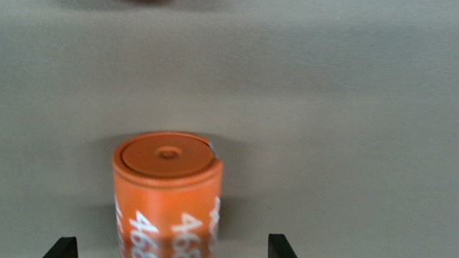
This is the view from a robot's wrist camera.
(1) The orange cylinder located at [168, 216] closer than 2.2 centimetres to the fingertips? (yes/no)
Solution: no
